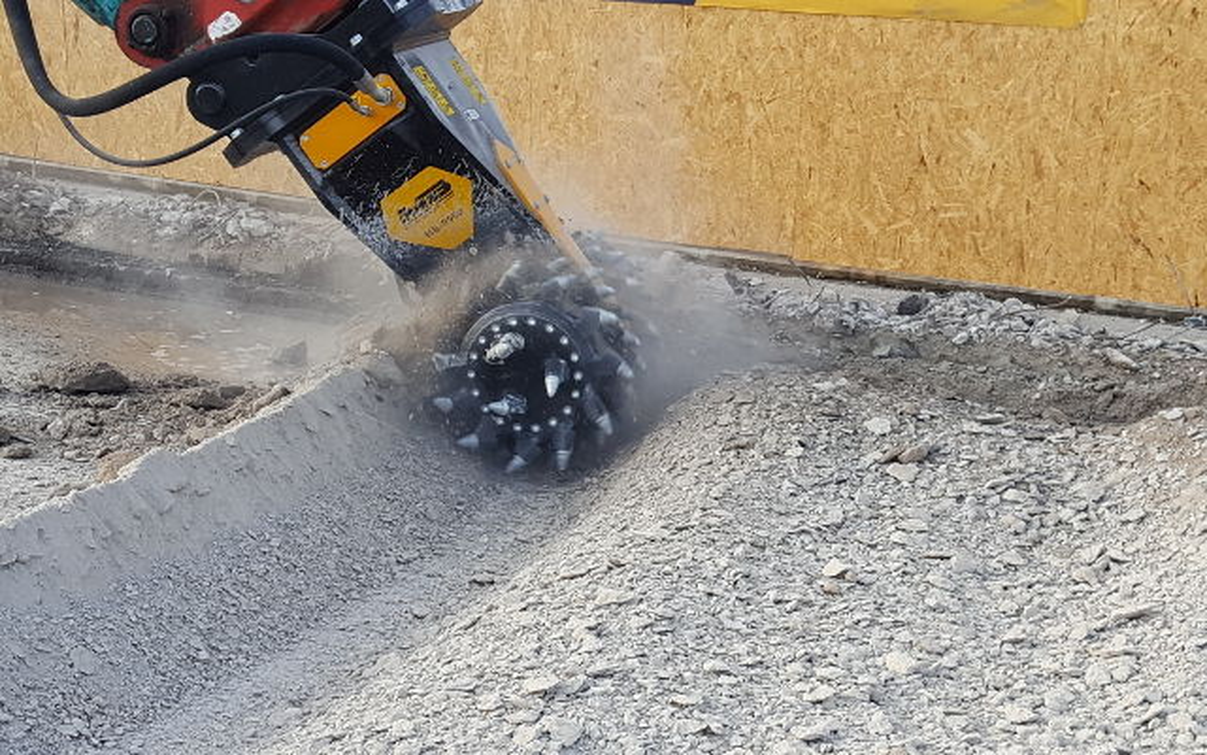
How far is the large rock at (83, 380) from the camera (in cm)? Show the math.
Edge pixels: (34, 379), (128, 378)
Actual size ≈ 34.3 cm
Apparent size = √((128 - 34)² + (379 - 378)²) = 94 px
Focal length ≈ 1620 px
Distance = focal length × actual size / apparent size = 1620 × 34.3 / 94 = 591.1 cm
